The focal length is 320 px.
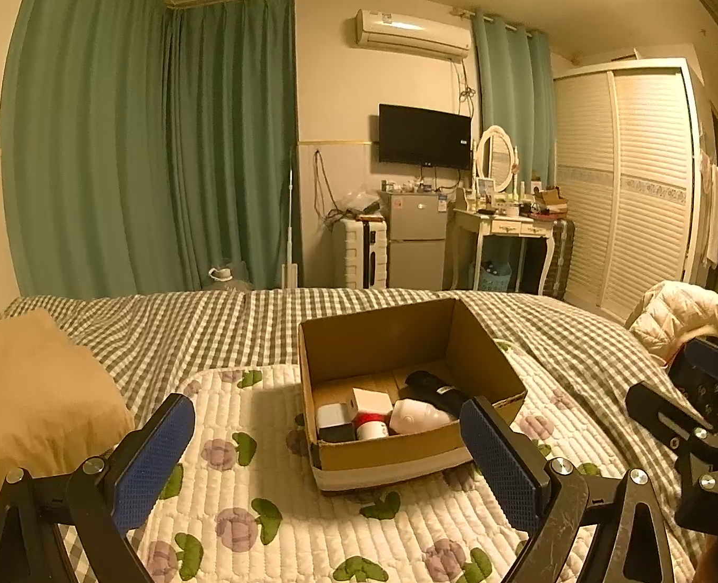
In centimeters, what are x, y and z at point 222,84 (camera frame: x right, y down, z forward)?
(-92.5, -150.6, 182.1)

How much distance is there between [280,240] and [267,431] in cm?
207.8

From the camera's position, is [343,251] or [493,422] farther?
[343,251]

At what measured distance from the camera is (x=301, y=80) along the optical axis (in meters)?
1.925

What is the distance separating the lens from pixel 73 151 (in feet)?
2.644

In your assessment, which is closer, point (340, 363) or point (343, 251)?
point (340, 363)

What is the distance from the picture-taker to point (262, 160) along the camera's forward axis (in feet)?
6.888

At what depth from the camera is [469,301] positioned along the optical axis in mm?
675

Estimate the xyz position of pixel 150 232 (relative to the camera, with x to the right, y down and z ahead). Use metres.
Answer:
(-1.210, -0.365, 1.591)

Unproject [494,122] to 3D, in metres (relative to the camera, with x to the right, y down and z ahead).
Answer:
(1.119, -1.357, 2.188)

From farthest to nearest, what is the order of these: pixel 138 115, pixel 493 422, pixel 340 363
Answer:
pixel 138 115 > pixel 340 363 > pixel 493 422

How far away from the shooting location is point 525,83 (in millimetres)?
2091

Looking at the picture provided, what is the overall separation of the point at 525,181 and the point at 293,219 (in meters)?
1.922

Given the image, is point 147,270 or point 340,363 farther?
point 147,270

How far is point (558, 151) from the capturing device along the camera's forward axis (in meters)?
2.314

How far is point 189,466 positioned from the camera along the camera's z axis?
27.5cm

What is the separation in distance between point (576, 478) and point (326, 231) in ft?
7.600

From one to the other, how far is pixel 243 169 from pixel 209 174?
259 mm

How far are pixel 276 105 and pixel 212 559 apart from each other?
242.5 cm

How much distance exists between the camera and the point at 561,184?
236.2 cm

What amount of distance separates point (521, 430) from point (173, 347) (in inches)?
20.79

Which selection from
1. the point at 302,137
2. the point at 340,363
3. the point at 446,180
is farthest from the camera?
the point at 446,180

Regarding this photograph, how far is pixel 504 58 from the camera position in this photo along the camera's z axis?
198.9 cm
